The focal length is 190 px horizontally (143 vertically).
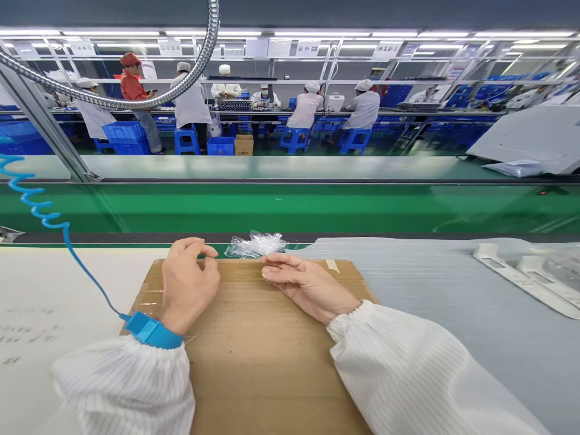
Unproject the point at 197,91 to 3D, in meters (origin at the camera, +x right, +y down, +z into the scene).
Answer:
(-1.218, -2.259, 2.252)

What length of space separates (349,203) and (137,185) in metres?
1.16

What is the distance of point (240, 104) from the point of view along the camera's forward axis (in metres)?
3.19

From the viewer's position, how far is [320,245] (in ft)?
1.39

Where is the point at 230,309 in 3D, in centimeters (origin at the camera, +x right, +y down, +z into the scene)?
(-8.4, 17.4, 25.7)

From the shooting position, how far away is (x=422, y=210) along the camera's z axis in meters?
1.32

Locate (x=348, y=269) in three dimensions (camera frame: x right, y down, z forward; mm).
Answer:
(94, 121, 382)

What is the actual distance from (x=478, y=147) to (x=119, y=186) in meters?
1.72

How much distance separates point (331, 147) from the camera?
14.987 feet

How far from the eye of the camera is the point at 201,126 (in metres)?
2.85

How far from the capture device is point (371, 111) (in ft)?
11.35

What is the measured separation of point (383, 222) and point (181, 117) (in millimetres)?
3144

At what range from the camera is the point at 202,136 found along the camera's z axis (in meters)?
2.94

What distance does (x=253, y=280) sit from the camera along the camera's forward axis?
1.007 feet

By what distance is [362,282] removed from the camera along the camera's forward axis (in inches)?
14.31
